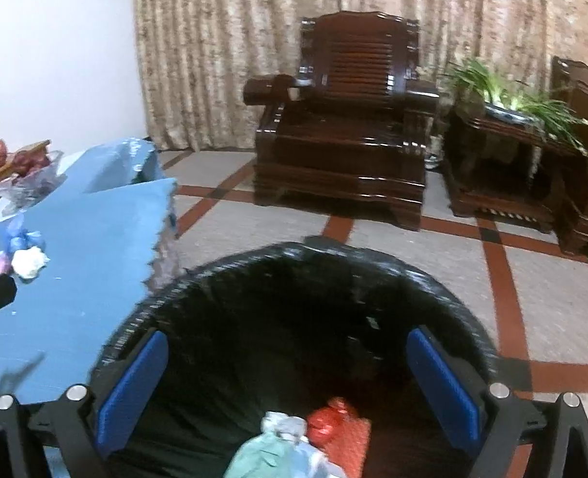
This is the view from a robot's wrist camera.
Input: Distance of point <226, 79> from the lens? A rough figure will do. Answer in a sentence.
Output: That's 1.99 m.
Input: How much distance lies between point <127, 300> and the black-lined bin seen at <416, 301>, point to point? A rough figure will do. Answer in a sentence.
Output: My estimate is 0.31 m.
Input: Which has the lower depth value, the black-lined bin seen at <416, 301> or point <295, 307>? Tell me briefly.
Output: Closer: the black-lined bin seen at <416, 301>
